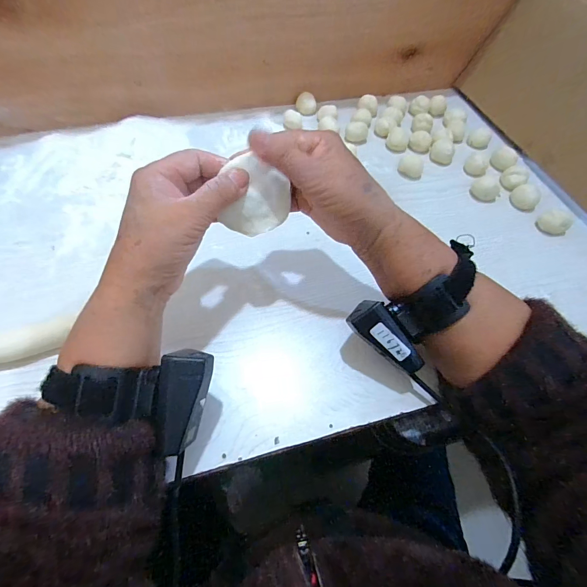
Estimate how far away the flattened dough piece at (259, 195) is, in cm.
27.1
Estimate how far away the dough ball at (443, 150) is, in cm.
46.5
